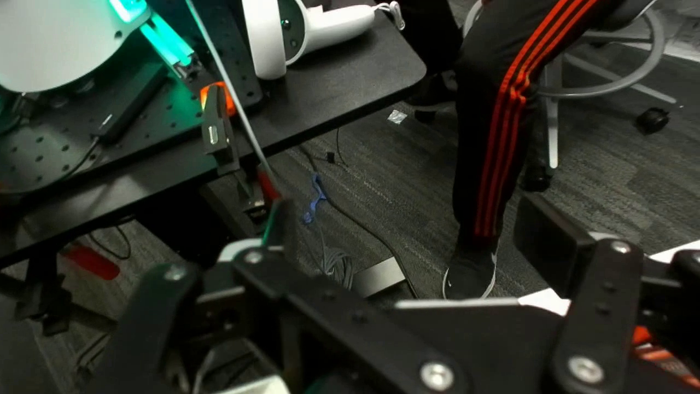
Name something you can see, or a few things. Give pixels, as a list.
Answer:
- white controller [334, 27]
- black cart [339, 71]

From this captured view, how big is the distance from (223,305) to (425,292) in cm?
112.1

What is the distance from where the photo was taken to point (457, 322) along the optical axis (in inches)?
3.53

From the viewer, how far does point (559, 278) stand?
13.1 centimetres

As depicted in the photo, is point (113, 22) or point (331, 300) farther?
point (113, 22)

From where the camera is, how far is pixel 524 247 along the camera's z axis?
15.7cm

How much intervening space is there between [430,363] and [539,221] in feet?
0.316

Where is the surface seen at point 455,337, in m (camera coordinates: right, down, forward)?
(0.022, 0.029, 0.084)

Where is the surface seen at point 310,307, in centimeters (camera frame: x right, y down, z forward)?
(-0.9, 2.3, 8.6)

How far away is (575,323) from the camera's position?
0.077 metres

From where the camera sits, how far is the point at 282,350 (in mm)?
103

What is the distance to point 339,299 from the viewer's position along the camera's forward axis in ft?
0.288

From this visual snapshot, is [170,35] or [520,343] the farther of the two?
[170,35]

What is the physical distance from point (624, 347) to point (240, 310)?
0.091 m

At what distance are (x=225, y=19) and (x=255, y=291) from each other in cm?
46.5

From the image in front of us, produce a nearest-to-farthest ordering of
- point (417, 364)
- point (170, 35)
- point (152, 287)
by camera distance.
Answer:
point (417, 364), point (152, 287), point (170, 35)

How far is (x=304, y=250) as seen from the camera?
4.256 feet

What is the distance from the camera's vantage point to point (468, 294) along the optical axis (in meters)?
1.109
